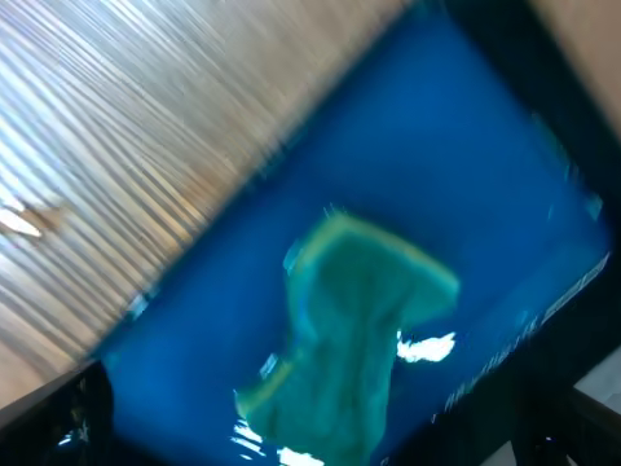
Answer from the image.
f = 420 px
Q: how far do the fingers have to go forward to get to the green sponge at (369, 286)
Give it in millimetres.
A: Approx. 79mm
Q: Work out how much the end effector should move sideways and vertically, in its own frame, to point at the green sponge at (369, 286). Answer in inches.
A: 1.0in to the right; 1.0in down
